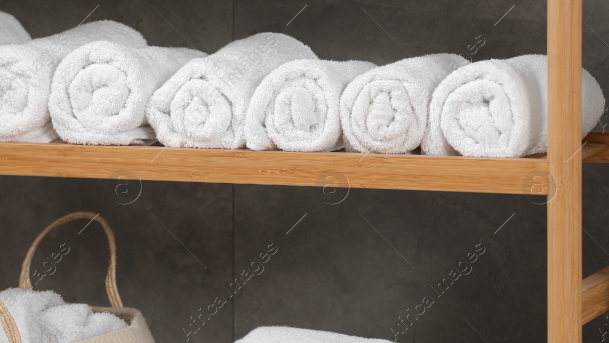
What would you say the width of the braided basket handle seen at (x=109, y=239) is (feet)? Reply in plain English.
About 0.3 ft, judging by the image.
Can you measure the bamboo shelf board seen at (x=192, y=163) to the row of rolled white towels seen at (x=188, y=94) (feet)? Reply in plain English.
Around 0.2 ft.
